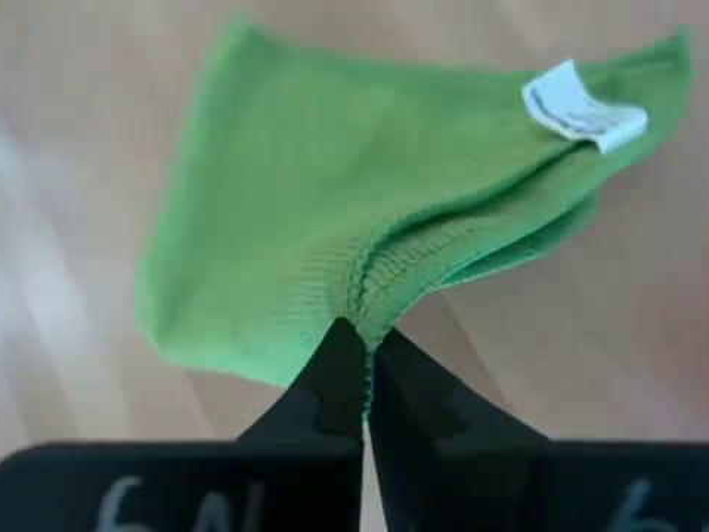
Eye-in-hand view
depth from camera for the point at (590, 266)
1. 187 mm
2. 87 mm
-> 1
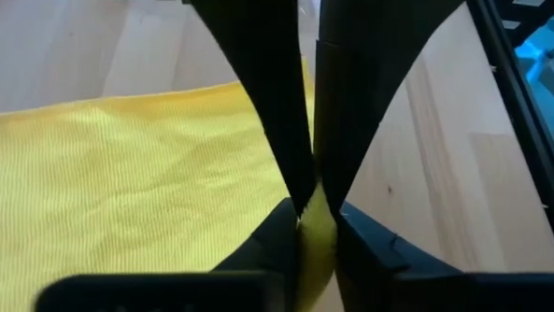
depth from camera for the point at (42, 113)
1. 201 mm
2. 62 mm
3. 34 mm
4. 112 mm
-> 1
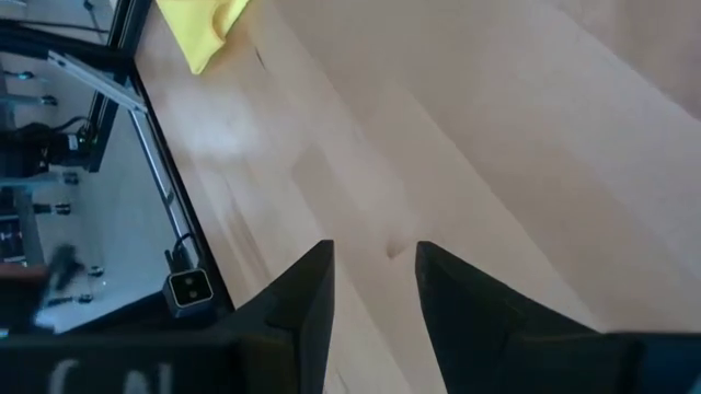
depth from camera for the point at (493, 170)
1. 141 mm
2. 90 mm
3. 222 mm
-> 3
